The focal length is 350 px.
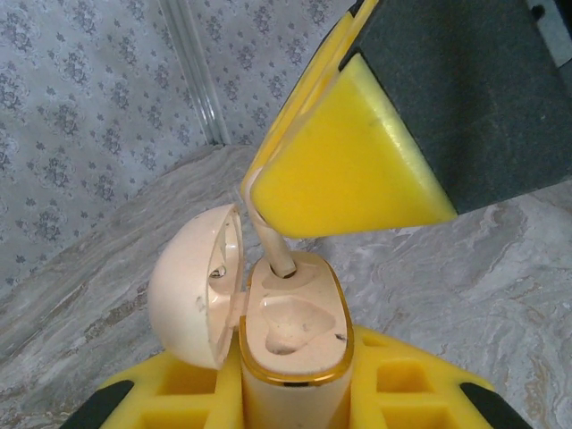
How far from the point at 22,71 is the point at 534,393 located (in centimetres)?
70.9

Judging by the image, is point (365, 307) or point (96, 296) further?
point (96, 296)

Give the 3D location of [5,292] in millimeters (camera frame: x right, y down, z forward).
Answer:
(-405, 110, 493)

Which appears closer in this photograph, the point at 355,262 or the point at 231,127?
the point at 355,262

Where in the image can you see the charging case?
(295,326)

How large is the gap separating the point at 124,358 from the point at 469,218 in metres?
0.419

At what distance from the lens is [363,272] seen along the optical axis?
38.8 centimetres

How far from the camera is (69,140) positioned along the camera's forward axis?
57.1cm

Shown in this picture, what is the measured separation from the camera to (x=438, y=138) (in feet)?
0.200

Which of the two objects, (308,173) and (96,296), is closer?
(308,173)

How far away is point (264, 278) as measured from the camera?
85 millimetres

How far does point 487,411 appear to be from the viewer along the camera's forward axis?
53 millimetres

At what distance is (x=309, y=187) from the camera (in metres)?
0.070

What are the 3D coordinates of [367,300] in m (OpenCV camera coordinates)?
(0.078, 0.087, 0.355)

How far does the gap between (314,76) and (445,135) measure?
0.167 ft

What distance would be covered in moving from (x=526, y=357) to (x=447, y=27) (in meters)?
0.309

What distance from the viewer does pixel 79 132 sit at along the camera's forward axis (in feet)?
1.923

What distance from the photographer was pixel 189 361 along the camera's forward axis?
6.2 cm
